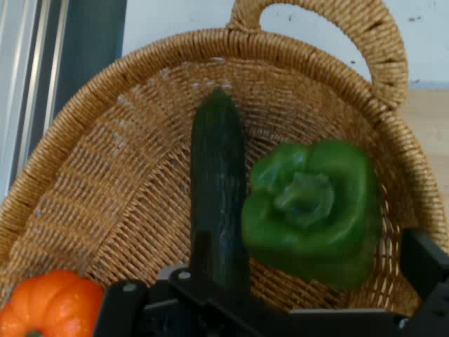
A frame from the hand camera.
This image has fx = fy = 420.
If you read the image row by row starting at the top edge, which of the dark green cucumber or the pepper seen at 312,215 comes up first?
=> the dark green cucumber
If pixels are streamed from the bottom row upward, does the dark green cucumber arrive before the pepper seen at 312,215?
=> no
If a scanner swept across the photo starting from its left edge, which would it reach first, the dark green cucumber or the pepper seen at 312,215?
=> the dark green cucumber
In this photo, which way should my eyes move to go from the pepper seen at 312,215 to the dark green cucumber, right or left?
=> left
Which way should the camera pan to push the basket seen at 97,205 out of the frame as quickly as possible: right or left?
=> right
